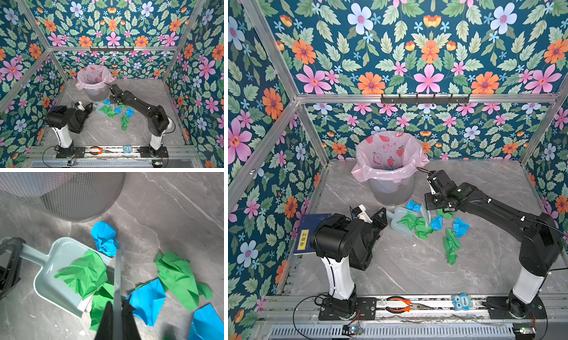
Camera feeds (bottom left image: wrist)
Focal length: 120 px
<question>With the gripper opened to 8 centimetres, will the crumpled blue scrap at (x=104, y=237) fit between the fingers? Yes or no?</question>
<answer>yes</answer>
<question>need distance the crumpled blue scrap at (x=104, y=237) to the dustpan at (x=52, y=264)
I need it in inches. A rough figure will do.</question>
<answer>Roughly 5 inches.</answer>
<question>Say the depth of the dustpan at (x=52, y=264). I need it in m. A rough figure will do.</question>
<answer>Close to 0.24 metres.</answer>
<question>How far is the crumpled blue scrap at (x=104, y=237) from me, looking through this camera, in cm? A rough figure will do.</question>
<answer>Its depth is about 23 centimetres.</answer>
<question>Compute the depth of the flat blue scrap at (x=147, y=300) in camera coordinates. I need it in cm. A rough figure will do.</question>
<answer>21 centimetres.</answer>
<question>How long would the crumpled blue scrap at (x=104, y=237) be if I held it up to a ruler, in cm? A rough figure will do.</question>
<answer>About 7 centimetres.</answer>
